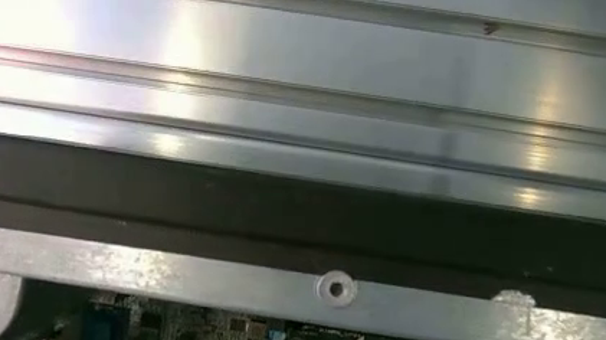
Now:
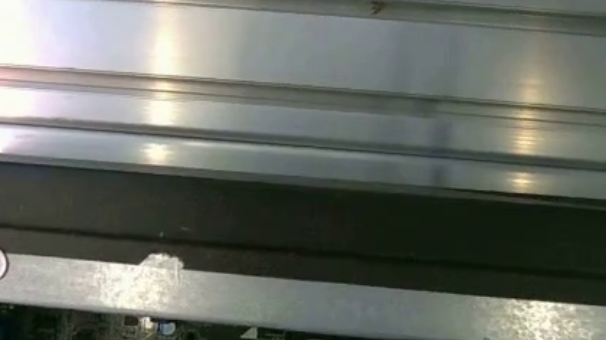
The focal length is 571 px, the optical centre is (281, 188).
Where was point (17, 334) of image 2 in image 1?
[121, 332]
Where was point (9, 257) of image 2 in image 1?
[357, 284]
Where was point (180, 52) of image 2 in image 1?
[295, 60]
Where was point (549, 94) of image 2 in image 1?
out of view
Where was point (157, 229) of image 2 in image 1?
[517, 268]
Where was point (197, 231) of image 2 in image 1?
[556, 272]
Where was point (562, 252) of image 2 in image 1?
on the gripper
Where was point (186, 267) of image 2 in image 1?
[536, 305]
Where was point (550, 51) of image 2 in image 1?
out of view
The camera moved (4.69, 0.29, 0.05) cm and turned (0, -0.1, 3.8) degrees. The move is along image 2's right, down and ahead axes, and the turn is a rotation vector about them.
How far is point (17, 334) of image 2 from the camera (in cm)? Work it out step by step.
In image 1: (121, 332)
Lens distortion: small
Corrected for the turn = (121, 332) rotated by (0, 0.1, -3.8) degrees = (132, 342)
Parallax in x = 132 - 17 = 115 px
Pixels from centre = 132 - 281 = -149 px
Depth = (focal length * move right - pixels from centre * move ahead) / parallax = (571 * 4.69 - (-149) * 0.05) / 115 = (2677.99 - (-7.45)) / 115 = 2685.44 / 115 = 23.4 cm
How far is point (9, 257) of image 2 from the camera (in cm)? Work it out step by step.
In image 1: (357, 284)
Lens distortion: small
Corrected for the turn = (357, 284) rotated by (0, 0.1, -3.8) degrees = (364, 279)
Parallax in x = 364 - 9 = 355 px
Pixels from centre = 364 - 281 = 83 px
Depth = (focal length * move right - pixels from centre * move ahead) / parallax = (571 * 4.69 - 83 * 0.05) / 355 = (2677.99 - 4.15) / 355 = 2673.84 / 355 = 7.5 cm
